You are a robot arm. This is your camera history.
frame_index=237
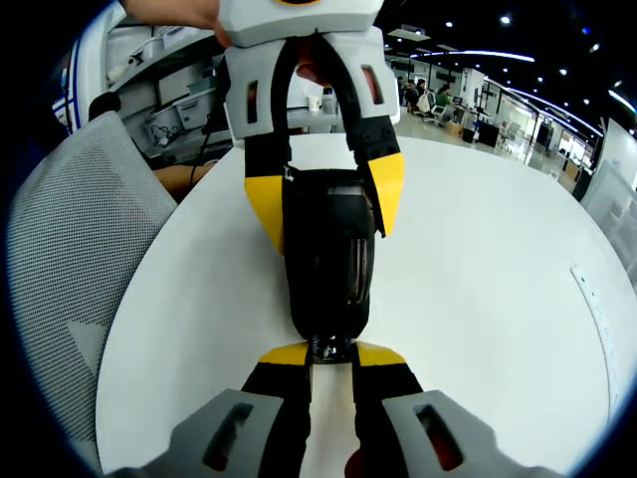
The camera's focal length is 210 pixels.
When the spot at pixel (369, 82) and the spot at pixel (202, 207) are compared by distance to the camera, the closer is the spot at pixel (369, 82).
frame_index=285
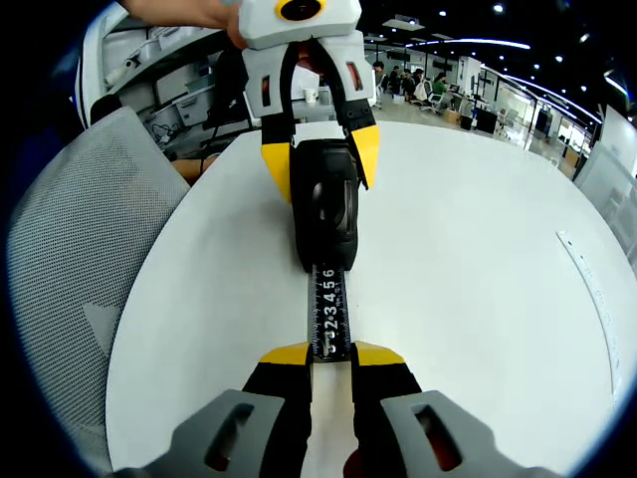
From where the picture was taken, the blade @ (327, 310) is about 12.8 centimeters away.
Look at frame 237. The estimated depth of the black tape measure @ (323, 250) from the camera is 9.8 centimeters.
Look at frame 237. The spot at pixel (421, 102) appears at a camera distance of 392.0 centimeters.
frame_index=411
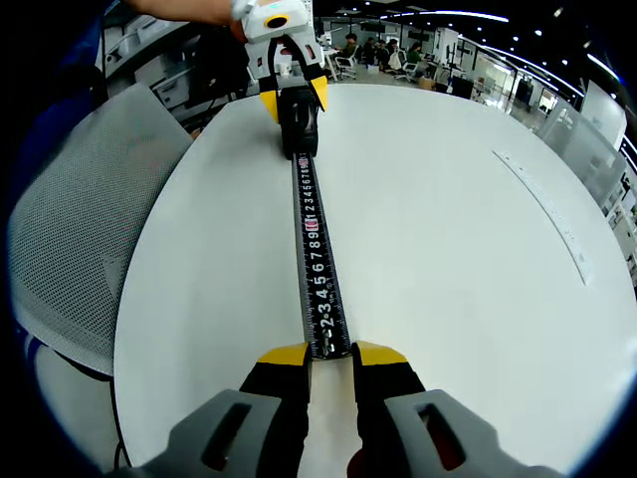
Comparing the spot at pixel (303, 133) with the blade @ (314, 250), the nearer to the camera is the blade @ (314, 250).
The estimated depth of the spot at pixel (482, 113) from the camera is 46.5 centimeters.
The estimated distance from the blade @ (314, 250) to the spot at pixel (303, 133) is 15.0 centimeters.
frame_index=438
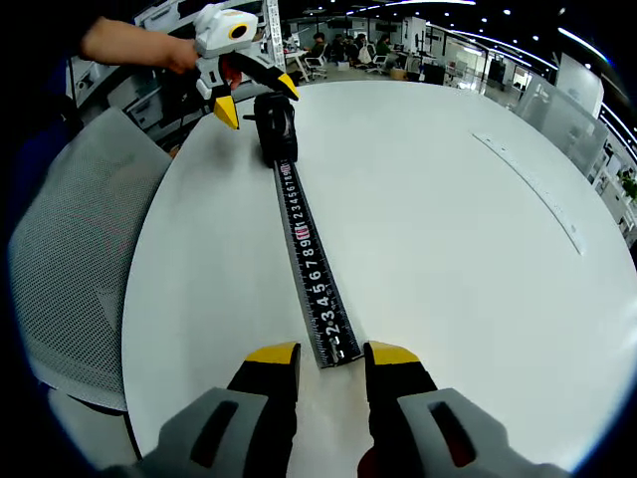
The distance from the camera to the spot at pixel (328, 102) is 39.4 centimeters.
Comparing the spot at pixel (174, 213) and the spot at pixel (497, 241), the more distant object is the spot at pixel (174, 213).
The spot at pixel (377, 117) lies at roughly 33.0 centimeters from the camera.
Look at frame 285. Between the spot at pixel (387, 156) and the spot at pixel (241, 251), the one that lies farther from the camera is the spot at pixel (387, 156).
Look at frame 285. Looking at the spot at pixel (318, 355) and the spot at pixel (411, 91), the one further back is the spot at pixel (411, 91).
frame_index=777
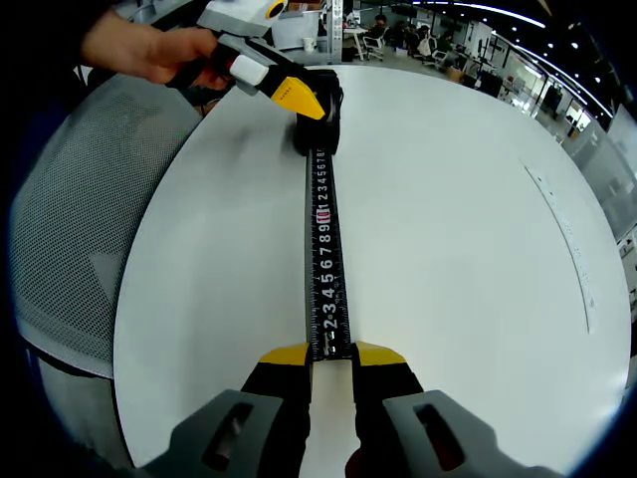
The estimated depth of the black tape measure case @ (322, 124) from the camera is 18.2 centimeters.
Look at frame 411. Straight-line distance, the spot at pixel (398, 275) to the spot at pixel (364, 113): 34.3 centimeters.
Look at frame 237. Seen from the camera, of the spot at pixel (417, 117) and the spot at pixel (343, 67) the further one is the spot at pixel (417, 117).
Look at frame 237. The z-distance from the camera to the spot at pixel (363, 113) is 9.5 centimeters.
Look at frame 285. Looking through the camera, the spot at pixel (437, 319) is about 13.3 centimeters away.
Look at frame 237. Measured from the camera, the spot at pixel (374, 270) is 17.0 centimeters away.
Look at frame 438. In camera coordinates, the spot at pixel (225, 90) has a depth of 19.6 centimeters.
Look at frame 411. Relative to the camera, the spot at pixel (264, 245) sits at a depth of 17.8 centimeters.
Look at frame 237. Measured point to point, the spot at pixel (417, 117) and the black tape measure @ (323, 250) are 583.7 centimeters apart.
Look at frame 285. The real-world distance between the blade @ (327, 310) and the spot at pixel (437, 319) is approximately 8.2 centimeters.
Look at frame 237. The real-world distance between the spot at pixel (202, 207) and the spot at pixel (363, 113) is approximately 23.9 centimeters.
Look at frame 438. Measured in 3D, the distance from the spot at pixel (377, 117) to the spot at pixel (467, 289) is 33.0 centimeters.
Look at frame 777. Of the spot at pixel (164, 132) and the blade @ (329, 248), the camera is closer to the blade @ (329, 248).
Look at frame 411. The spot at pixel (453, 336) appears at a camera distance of 12.6 centimeters.
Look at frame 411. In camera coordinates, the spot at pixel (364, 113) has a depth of 35.3 centimeters.
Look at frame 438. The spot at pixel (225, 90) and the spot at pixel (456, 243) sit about 32.0 centimeters from each other.
